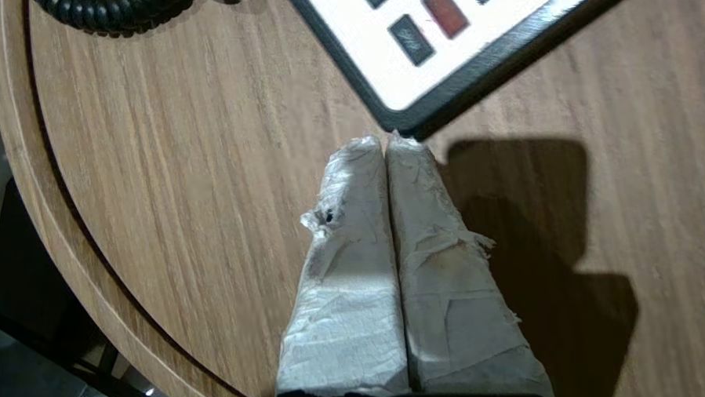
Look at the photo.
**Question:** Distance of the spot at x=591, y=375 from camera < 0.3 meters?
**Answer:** Yes.

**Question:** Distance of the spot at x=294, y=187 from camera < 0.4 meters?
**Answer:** Yes.

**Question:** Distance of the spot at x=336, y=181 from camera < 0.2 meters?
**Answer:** Yes.

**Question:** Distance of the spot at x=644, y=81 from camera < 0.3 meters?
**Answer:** Yes.

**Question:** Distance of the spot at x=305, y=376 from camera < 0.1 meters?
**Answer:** Yes.

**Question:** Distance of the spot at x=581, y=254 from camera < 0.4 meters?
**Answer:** Yes.

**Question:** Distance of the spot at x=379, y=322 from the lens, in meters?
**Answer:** Around 0.079 meters.

